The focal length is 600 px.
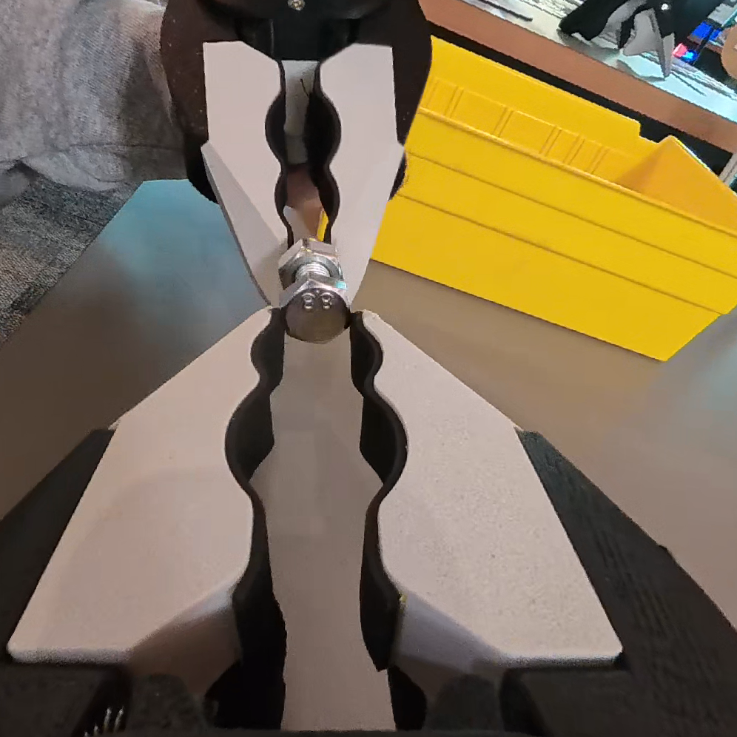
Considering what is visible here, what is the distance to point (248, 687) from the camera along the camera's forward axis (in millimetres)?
176

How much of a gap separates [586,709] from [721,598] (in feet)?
0.907

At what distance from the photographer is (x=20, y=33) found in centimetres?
25.4

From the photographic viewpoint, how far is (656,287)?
39.8 centimetres

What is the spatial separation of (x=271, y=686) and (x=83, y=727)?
138 millimetres

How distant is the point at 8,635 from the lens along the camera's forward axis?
0.205 feet

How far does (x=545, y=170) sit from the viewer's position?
0.342 meters

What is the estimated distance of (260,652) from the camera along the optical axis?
18.5 centimetres

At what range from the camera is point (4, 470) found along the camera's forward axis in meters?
0.193

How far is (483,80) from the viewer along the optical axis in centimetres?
50.6

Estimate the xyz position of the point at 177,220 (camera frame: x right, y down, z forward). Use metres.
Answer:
(-0.117, -0.089, 0.345)

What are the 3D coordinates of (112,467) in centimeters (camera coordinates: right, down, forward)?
(-3.9, 1.5, 8.6)

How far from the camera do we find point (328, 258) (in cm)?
15.4

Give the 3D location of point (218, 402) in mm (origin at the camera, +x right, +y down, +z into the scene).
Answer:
(-27, 6, 100)

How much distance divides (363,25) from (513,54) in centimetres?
59.6
